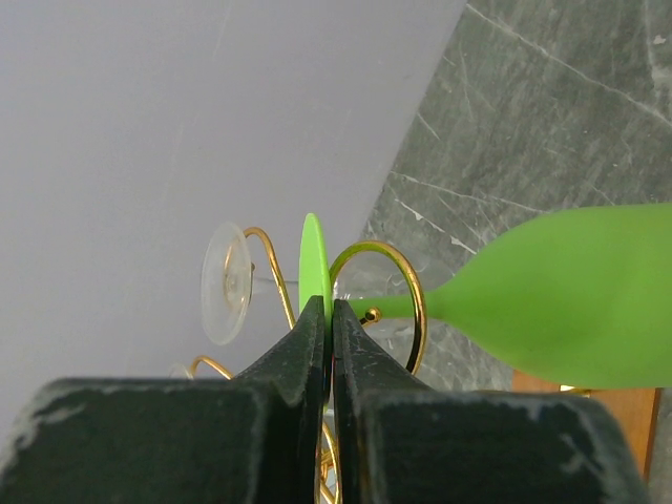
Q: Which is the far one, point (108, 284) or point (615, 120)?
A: point (108, 284)
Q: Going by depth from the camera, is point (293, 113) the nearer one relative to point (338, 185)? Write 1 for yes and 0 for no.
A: 1
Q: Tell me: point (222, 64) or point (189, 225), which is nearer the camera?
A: point (222, 64)
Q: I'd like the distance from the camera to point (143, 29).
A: ~38.5 cm
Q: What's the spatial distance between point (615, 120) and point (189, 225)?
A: ~47.8 cm
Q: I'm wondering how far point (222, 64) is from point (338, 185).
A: ~23.0 cm
